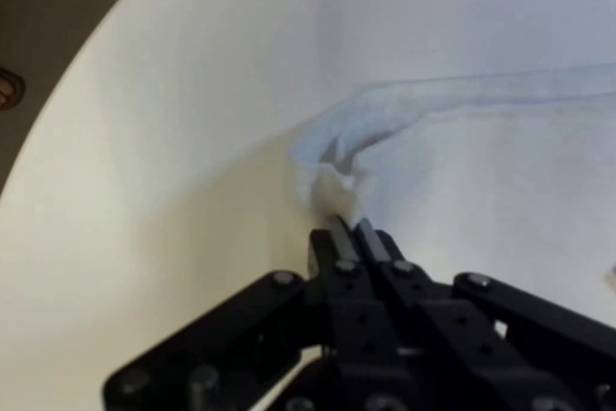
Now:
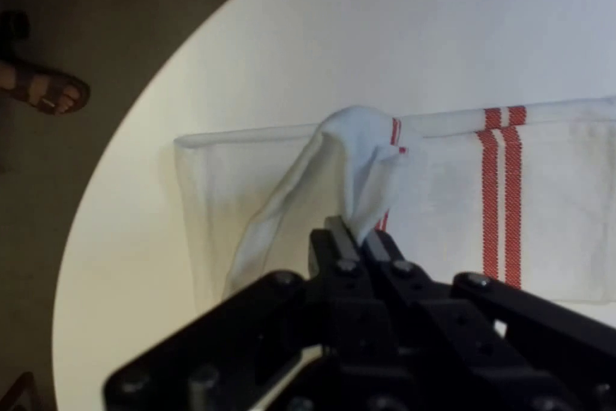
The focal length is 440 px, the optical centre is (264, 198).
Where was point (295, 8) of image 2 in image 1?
out of view
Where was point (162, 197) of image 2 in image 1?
[109, 203]
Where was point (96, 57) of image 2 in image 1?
[30, 47]
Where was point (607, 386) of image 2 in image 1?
on the gripper
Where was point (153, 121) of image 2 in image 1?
[91, 99]
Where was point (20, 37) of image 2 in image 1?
out of view
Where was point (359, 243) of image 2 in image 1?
on the gripper
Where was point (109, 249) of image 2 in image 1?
[39, 276]
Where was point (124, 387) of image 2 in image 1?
on the gripper
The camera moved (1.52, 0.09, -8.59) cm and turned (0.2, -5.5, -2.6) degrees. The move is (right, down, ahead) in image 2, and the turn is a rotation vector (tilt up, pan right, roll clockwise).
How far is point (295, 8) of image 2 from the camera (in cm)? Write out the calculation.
Same point in image 1: out of view, so can't triangulate
Depth by eye ≈ 30.0 cm
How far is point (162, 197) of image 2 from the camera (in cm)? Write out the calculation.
Same point in image 1: (109, 203)
Lens distortion: small
Corrected for the turn = (109, 203) rotated by (-0.2, 5.5, 2.6) degrees = (155, 198)
Shift in x = 155 - 162 = -7 px, too small to triangulate
Depth by eye ≈ 35.9 cm
